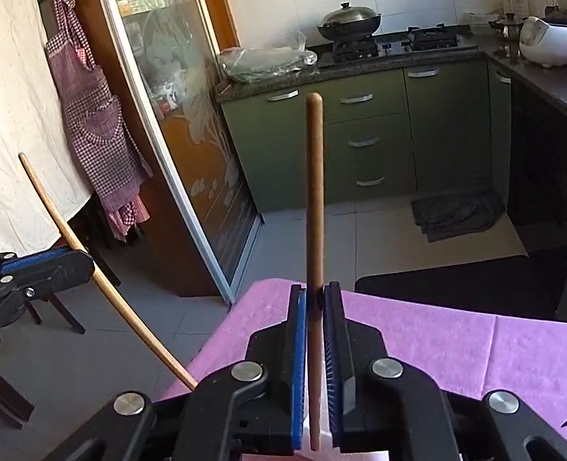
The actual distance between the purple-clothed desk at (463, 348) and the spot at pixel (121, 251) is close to 2.29 m.
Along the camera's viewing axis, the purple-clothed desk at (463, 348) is 0.45 m out.
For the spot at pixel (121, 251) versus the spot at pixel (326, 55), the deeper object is the spot at pixel (121, 251).
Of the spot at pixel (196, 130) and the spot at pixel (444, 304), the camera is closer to the spot at pixel (444, 304).
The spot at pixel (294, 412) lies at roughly 0.08 m from the camera.
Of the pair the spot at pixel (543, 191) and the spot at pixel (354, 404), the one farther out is the spot at pixel (543, 191).
